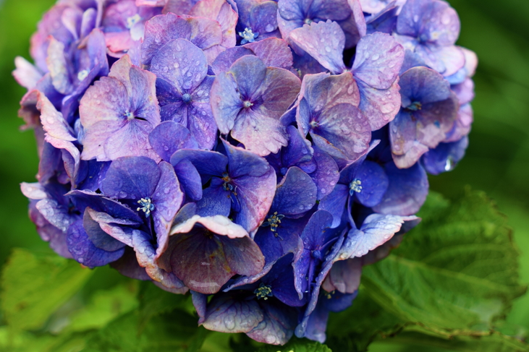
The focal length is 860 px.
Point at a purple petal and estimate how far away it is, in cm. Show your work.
Pixel: (211, 253)
Opposite edges: (166, 252), (263, 255)
Size in the image = sqrt((263 - 166)^2 + (255 - 252)^2) = 97 px
True size ≈ 3.2 cm
Depth = focal length * true size / size in the image = 860 * 3.2 / 97 = 28.4 cm
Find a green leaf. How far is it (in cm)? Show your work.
Pixel: (449, 267)
Opposite edges: (378, 303), (510, 236)
Size in the image = sqrt((510 - 378)^2 + (303 - 236)^2) = 148 px
True size ≈ 6.0 cm
Depth = focal length * true size / size in the image = 860 * 6.0 / 148 = 34.9 cm
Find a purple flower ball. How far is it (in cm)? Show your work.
Pixel: (244, 113)
Opposite edges: (40, 154), (473, 69)
Size in the image = sqrt((473 - 40)^2 + (154 - 69)^2) = 441 px
True size ≈ 15.2 cm
Depth = focal length * true size / size in the image = 860 * 15.2 / 441 = 29.6 cm
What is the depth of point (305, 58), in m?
0.301
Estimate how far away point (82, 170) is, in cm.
29.9
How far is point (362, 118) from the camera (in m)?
0.288
